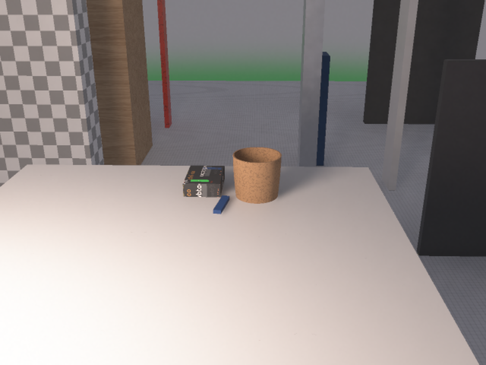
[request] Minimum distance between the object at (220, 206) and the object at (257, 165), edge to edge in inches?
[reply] 0.6
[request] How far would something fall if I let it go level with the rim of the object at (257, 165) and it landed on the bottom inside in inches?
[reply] 3.2
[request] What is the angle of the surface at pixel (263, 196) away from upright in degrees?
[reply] 5
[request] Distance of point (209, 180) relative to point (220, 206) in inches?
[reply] 3.4
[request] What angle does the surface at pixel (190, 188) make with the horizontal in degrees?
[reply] 90
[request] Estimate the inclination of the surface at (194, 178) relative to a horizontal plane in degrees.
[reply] 0
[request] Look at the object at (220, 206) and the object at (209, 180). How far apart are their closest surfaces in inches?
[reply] 0.3
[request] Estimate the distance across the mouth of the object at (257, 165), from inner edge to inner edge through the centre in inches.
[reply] 3.6
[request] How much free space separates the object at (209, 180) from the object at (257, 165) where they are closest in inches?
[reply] 1.1
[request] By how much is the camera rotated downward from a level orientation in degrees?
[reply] 22
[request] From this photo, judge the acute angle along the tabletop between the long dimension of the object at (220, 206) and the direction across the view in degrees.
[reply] 77
